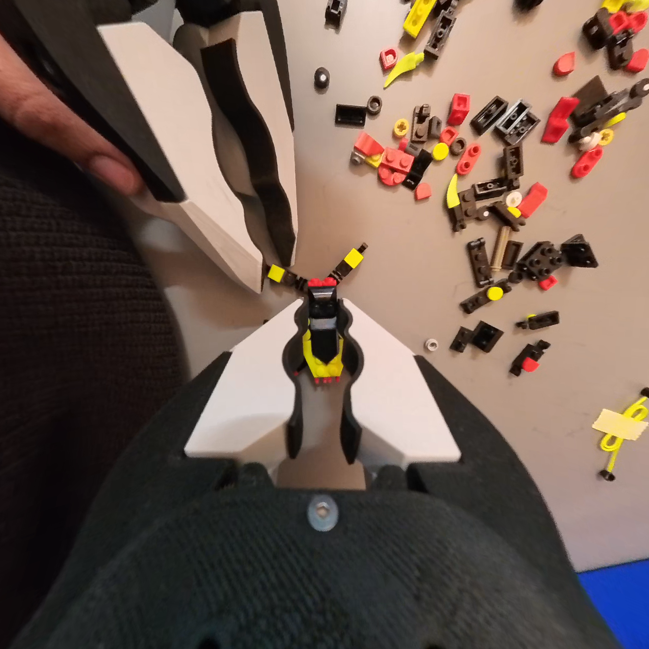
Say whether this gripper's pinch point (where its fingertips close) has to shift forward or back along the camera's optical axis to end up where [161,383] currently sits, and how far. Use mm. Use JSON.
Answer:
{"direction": "forward", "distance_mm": 20}

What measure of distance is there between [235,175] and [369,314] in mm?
108

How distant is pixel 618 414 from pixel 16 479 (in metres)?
0.337

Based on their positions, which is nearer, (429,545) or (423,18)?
(429,545)

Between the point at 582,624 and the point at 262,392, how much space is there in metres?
0.073

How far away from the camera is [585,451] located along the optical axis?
19.7cm

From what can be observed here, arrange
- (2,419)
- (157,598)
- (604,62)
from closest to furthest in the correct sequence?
(157,598) < (2,419) < (604,62)

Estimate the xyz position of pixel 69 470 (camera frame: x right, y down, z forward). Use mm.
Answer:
(-128, 74, 137)

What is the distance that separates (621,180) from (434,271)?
10.8 centimetres

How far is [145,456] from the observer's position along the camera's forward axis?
63mm

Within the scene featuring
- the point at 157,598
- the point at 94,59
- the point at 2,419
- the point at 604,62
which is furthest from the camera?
the point at 604,62

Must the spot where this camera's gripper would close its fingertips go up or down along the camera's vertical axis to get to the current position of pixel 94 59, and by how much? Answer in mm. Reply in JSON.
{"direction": "up", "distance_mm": 48}

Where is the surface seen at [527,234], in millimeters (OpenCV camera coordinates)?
(119, -53, 160)

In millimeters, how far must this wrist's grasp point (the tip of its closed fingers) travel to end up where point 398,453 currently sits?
101

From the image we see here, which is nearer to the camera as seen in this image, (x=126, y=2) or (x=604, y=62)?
(x=126, y=2)

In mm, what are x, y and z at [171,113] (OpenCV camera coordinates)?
(-45, -63, 81)

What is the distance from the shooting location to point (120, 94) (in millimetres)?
69

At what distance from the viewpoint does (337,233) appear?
16.3 cm

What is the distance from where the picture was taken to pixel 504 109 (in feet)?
0.461

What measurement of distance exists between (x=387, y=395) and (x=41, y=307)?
15.2cm

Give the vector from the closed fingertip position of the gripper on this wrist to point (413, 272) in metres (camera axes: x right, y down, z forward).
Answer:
(0.055, -0.018, 0.015)

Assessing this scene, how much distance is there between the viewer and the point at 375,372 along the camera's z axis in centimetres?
8.6

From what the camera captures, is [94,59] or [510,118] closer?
[94,59]

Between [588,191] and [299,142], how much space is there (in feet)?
0.536

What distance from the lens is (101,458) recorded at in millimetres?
151

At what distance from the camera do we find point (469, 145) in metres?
0.149

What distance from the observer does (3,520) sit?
0.357ft
